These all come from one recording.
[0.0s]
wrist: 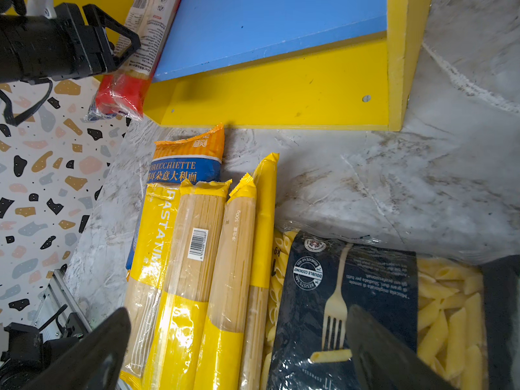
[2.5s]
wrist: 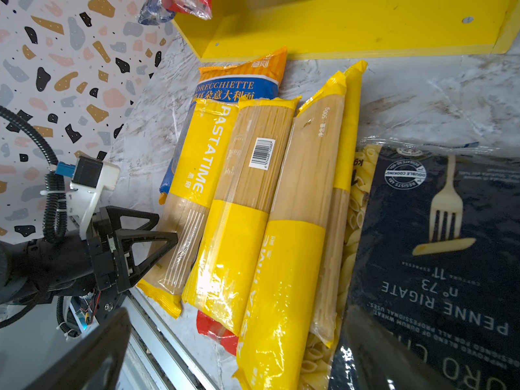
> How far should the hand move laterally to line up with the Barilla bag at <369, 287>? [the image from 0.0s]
Just about 11.2 centimetres to the right.
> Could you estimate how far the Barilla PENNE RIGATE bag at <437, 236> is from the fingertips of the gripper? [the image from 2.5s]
Around 17.1 centimetres, I'd say.
